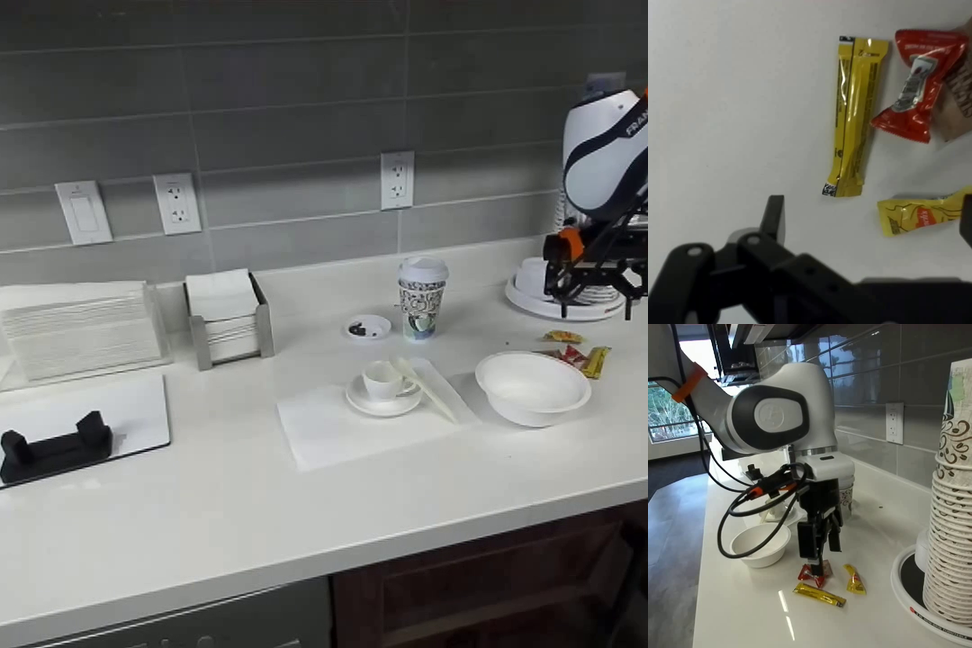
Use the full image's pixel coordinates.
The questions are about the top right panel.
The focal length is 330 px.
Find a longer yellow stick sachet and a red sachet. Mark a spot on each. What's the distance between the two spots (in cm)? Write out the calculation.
Longer yellow stick sachet: pixel (853, 117), depth ≈ 21.1 cm
Red sachet: pixel (919, 85), depth ≈ 19.3 cm
Gap in the image plane ≈ 3.9 cm
Depth gap = 21.1 − 19.3 = 1.8 cm
Straight-line distance = √(gap in the image plane² + depth gap²) = √(3.9² + 1.8²) = 4.3 cm
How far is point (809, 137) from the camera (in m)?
0.233
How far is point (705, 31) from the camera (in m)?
0.213
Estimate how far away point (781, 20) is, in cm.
20.2
